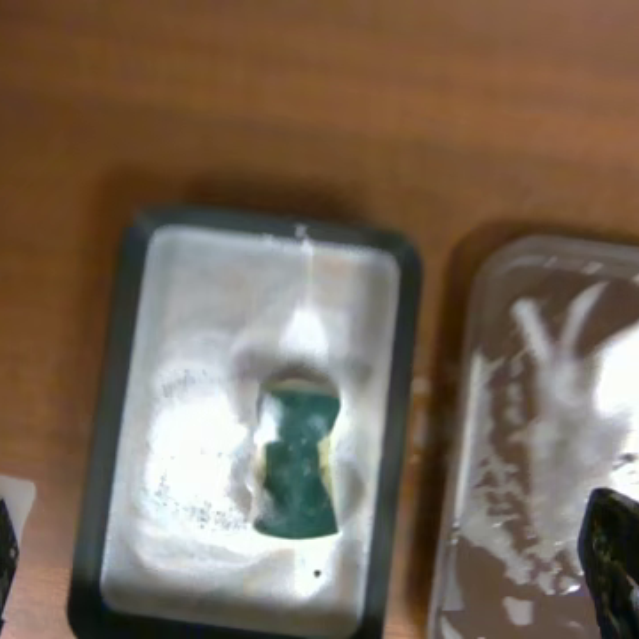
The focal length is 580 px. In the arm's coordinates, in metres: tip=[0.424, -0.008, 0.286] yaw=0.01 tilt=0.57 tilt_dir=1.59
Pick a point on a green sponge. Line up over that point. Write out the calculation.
Green sponge: at (300, 465)
Spot straight below the gripper: (300, 425)
Offset right in the image ≈ 0.001 m
Offset up in the image ≈ -0.024 m
Image right, in the arm's axes = (cos(yaw), sin(yaw)) = (cos(0.01), sin(0.01)) = (1.000, 0.010)
Image up, in the arm's axes = (-sin(yaw), cos(yaw)) = (-0.010, 1.000)
Move = offset right × image right + offset up × image up = 0.001 × (1.000, 0.010) + (-0.024) × (-0.010, 1.000) = (0.001, -0.024) m
New position = tip + move = (0.424, -0.008) + (0.001, -0.024) = (0.425, -0.032) m
Distance to move = √(0.001² + (-0.024)²) = 0.024 m
Lined up before the move (within 0.02 m)? 0.024 ≥ 0.02, so no
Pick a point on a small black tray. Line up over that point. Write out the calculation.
Small black tray: at (114, 446)
Spot straight below the gripper: (300, 425)
Offset right in the image ≈ -0.121 m
Offset up in the image ≈ -0.017 m
Image right, in the arm's axes = (cos(yaw), sin(yaw)) = (cos(0.01), sin(0.01)) = (1.000, 0.010)
Image up, in the arm's axes = (-sin(yaw), cos(yaw)) = (-0.010, 1.000)
Move = offset right × image right + offset up × image up = -0.121 × (1.000, 0.010) + (-0.017) × (-0.010, 1.000) = (-0.121, -0.018) m
New position = tip + move = (0.424, -0.008) + (-0.121, -0.018) = (0.303, -0.026) m
Distance to move = √((-0.121)² + (-0.018)²) = 0.122 m
Lined up before the move (within 0.02 m)? 0.122 ≥ 0.02, so no
